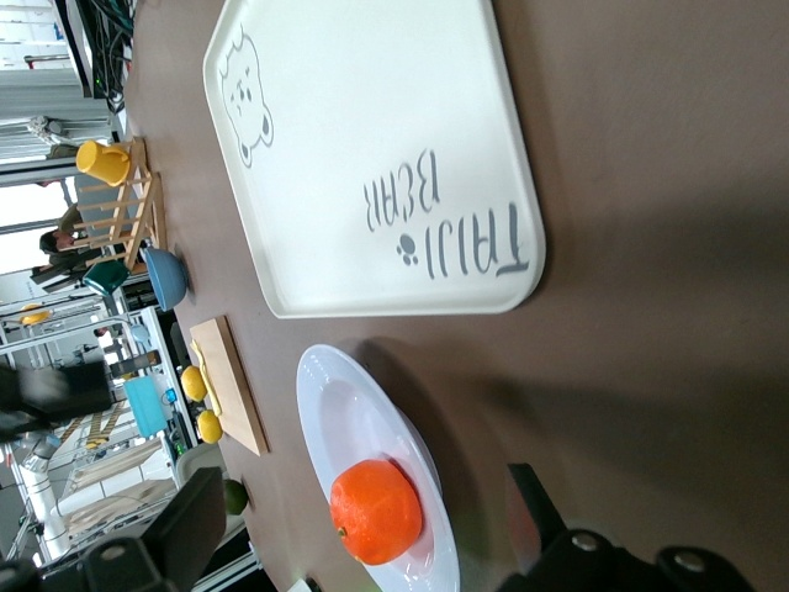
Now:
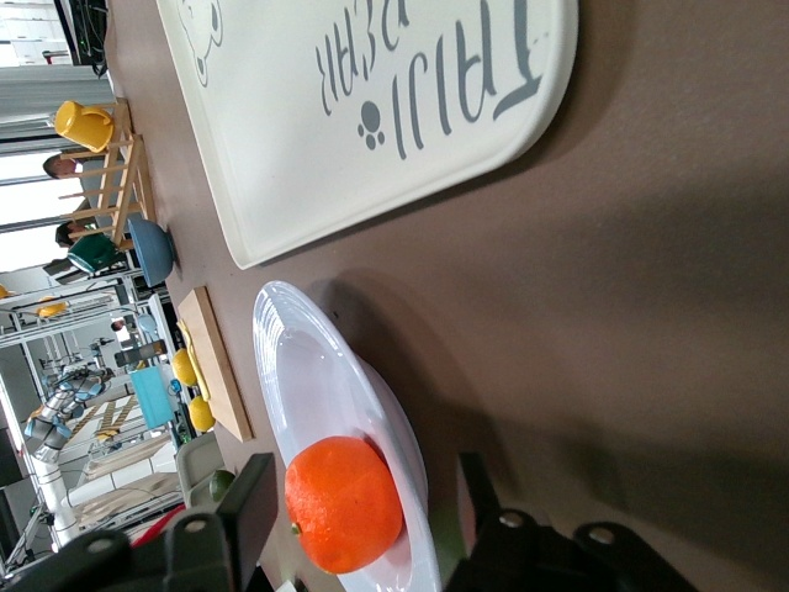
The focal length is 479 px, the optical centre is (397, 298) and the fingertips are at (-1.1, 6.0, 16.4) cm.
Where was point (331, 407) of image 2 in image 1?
[361, 436]
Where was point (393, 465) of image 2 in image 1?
[418, 482]
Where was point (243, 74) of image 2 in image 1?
[291, 175]
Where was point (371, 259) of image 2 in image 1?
[401, 333]
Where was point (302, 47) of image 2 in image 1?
[351, 179]
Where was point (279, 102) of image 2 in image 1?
[326, 207]
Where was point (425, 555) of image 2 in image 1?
[447, 548]
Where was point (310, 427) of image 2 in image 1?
[342, 451]
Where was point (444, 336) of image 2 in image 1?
[458, 394]
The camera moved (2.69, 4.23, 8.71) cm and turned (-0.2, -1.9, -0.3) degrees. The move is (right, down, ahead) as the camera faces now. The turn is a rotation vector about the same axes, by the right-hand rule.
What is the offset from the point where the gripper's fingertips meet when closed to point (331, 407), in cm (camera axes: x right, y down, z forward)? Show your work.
In image 1: (361, 436)
Lens distortion: small
Without the rotation = (361, 436) rotated by (0.2, 1.9, 0.3) degrees = (376, 434)
Disparity in x = 376 - 331 = 45 px
Pixels from centre = 376 - 397 = -21 px
Depth = (focal length * move right - pixels from centre * move ahead) / disparity = (479 * 2.69 - (-21) * 8.71) / 45 = (1288.51 - (-182.91)) / 45 = 1471.42 / 45 = 32.7 cm
Right of the camera = (x - centre x) * depth / focal length = (331 - 397) * 32.7 / 479 = -4.5 cm
Down from the camera = (y - centre y) * depth / focal length = (407 - 298) * 32.7 / 479 = 7.4 cm
From the fingertips = (right, down, depth) - fingertips = (-4.5, 7.4, 32.7) - (-1.1, 6.0, 16.4) = (-3.4, 1.4, 16.3) cm
Between the fingers? no
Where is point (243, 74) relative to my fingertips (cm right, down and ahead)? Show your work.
In image 1: (291, 175)
Lens distortion: small
Without the rotation = (291, 175) rotated by (0.2, 1.9, 0.3) degrees = (308, 174)
Disparity in y = 174 - 74 = 100 px
Pixels from centre = 174 - 298 = -124 px
Depth = (focal length * move down - pixels from centre * move ahead) / disparity = (479 * 4.23 - (-124) * 8.71) / 100 = (2026.17 - (-1080.04)) / 100 = 3106.21 / 100 = 31.1 cm
Right of the camera ~ -10.1 cm
Down from the camera ~ -14.7 cm
From the fingertips = (right, down, depth) - fingertips = (-10.1, -14.7, 31.1) - (-1.1, 6.0, 16.4) = (-9.0, -20.7, 14.7) cm
Between the fingers? no
